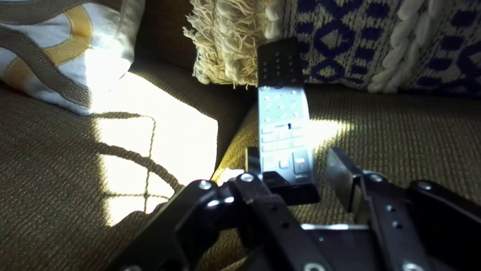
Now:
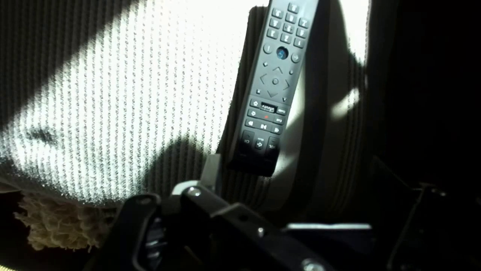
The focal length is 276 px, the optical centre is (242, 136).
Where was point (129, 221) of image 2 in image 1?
on the gripper
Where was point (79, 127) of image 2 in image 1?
out of view
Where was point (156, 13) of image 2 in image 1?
out of view
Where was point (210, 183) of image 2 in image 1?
on the gripper
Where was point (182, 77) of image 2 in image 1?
out of view
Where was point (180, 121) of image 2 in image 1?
out of view
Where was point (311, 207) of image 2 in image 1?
out of view
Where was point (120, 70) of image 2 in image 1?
out of view
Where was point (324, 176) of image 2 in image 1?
out of view
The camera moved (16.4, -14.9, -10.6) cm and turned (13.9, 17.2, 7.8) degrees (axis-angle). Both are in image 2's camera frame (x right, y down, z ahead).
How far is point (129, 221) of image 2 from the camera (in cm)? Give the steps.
Match in image 1: it moves with the camera, so can't triangulate
Depth ≈ 9.6 cm
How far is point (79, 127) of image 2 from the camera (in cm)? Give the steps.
Match in image 1: out of view, so can't triangulate
Depth ≈ 25.5 cm
